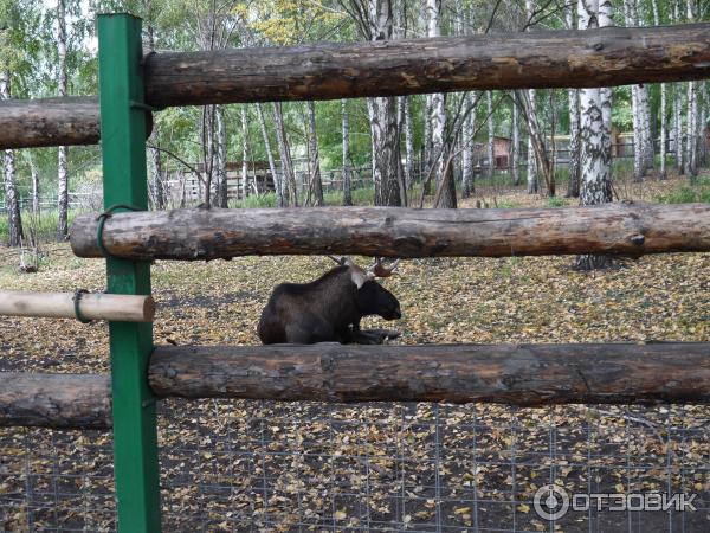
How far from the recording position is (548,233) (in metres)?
2.74

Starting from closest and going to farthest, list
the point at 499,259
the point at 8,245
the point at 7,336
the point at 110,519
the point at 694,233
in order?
the point at 694,233 < the point at 110,519 < the point at 7,336 < the point at 499,259 < the point at 8,245

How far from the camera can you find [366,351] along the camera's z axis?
114 inches

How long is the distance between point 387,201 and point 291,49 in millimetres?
11006

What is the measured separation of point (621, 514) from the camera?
4.51m

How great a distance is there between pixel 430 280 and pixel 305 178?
24.4 meters

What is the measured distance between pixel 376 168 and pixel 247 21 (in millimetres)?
14514

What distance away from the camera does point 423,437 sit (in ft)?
18.8

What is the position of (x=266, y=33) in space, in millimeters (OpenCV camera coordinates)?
(-2564, -6762, 22156)

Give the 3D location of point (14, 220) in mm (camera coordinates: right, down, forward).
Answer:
(-10131, -1357, 22688)

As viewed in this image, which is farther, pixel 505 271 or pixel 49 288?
pixel 49 288

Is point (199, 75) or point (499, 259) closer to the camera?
point (199, 75)

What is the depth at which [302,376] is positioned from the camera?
286cm

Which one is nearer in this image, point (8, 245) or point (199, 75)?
point (199, 75)

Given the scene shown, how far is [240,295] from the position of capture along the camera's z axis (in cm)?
1215

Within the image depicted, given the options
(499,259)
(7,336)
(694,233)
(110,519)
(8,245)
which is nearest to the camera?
(694,233)

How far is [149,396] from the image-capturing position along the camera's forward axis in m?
2.98

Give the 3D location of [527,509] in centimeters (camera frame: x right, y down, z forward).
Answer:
(103, 145, 454)

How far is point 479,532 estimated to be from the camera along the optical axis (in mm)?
4234

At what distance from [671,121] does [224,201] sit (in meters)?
27.5

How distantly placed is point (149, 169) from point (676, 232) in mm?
34818

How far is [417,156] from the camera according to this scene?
42062mm

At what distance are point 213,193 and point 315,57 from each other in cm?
3179
